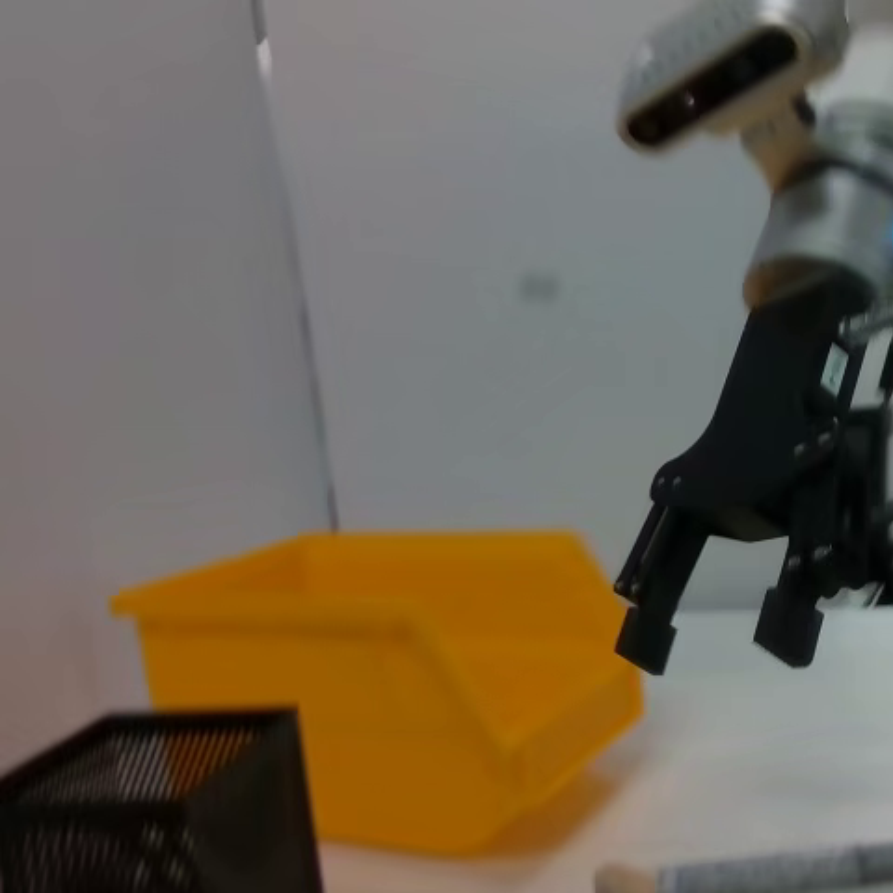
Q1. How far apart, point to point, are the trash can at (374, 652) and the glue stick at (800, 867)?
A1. 7.5 in

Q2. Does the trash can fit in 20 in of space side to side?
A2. yep

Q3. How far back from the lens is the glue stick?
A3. 17.1 in

